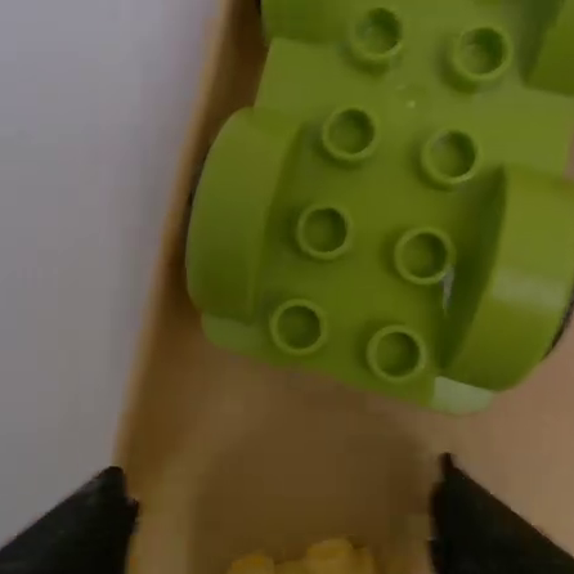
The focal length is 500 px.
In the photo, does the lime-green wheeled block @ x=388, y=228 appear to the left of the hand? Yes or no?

No.

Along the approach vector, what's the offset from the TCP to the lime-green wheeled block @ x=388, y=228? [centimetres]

1.3 cm.

